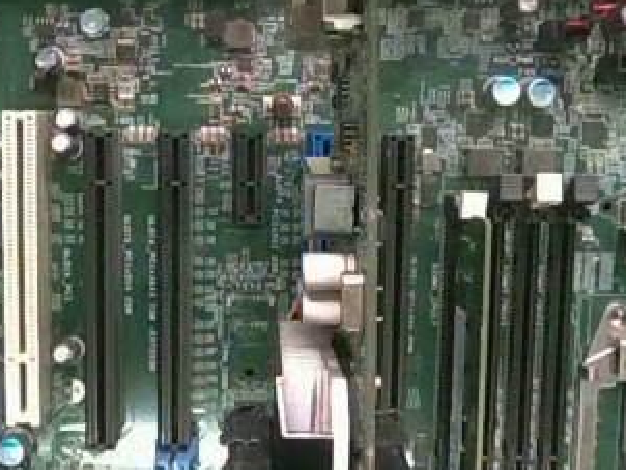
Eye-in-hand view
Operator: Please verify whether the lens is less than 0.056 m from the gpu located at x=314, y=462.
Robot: no
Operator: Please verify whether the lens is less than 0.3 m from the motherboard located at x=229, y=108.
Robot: yes
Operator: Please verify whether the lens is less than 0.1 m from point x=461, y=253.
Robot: no
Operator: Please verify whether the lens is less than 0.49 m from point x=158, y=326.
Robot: yes
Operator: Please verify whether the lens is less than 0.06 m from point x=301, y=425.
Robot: no
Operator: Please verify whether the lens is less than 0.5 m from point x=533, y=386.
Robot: yes
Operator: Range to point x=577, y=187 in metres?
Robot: Somewhere near 0.219 m.
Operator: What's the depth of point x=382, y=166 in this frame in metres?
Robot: Approximately 0.232 m.
